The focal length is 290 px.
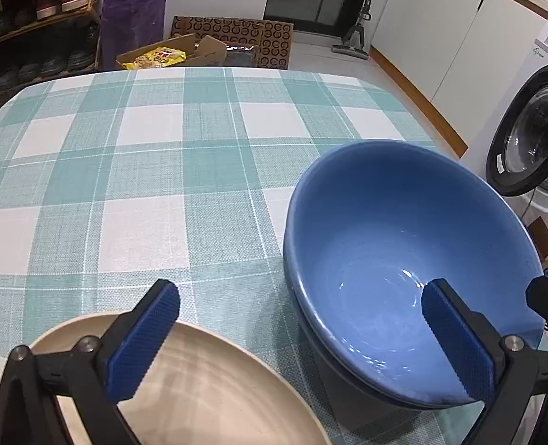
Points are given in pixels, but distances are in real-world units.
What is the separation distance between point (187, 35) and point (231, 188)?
2.731 feet

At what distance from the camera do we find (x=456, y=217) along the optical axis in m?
0.188

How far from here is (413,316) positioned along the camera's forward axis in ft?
0.581

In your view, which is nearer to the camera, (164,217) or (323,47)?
(164,217)

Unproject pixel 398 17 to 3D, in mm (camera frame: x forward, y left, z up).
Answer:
(1382, -774, 1303)

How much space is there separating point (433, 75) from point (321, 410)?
164.7cm

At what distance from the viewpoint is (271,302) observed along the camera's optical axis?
212 millimetres

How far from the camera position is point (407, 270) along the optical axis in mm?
196

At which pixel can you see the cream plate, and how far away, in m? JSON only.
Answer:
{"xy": [218, 417], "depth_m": 0.149}

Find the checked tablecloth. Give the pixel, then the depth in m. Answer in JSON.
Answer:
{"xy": [152, 166], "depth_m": 0.268}

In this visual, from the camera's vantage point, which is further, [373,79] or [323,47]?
[323,47]

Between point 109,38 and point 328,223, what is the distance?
898 millimetres

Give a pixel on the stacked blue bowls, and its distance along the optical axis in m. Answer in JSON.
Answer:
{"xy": [403, 261], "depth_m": 0.199}

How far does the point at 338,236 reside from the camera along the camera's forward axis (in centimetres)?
19.0

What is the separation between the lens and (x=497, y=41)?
2.612 ft

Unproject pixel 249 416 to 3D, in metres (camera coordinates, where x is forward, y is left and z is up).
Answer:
(0.150, 0.018, -0.120)

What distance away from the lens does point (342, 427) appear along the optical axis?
0.161 m

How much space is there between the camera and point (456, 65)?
107.7cm

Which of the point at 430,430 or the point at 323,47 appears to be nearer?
the point at 430,430

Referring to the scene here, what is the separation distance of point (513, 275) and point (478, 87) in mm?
1308
